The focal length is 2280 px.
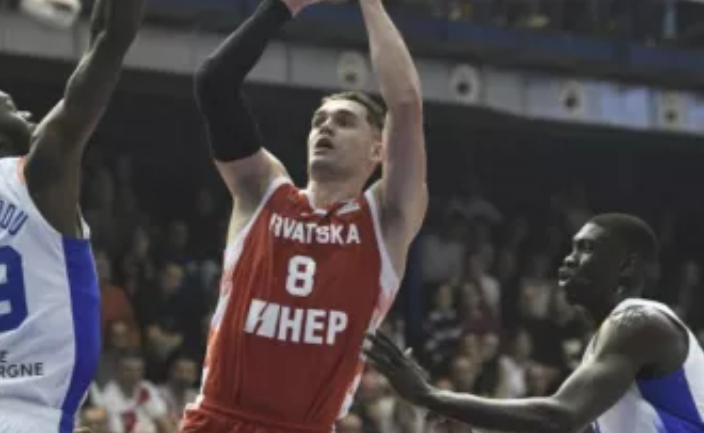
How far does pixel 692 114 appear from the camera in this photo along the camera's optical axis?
70.2 feet

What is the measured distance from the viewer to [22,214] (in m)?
5.98

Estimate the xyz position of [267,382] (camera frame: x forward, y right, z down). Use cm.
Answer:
(639, -24, 47)

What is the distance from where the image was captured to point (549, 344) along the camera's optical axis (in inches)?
738

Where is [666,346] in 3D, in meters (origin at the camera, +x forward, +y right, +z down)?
(6.49, 0.90, 0.37)

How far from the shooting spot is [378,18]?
6.50 m

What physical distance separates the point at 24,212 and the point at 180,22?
41.4 ft

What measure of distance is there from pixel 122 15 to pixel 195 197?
1491cm

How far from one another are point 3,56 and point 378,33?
1231 centimetres

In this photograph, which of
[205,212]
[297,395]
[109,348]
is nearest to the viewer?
[297,395]

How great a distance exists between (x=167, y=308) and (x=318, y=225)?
10.7 meters

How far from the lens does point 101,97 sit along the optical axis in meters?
5.92

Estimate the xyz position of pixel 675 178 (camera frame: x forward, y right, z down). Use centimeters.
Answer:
(2463, 349, -42)

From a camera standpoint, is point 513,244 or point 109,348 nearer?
point 109,348

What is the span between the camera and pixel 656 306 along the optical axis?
21.5 feet

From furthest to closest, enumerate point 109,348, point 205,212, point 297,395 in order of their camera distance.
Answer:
1. point 205,212
2. point 109,348
3. point 297,395

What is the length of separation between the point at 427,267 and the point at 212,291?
3.17 metres

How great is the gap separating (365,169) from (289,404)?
795 mm

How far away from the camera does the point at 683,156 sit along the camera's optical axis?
24.6m

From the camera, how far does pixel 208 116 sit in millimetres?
6514

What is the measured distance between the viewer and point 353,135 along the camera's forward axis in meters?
6.73

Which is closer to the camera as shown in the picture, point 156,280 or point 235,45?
point 235,45

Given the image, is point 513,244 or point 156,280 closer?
point 156,280
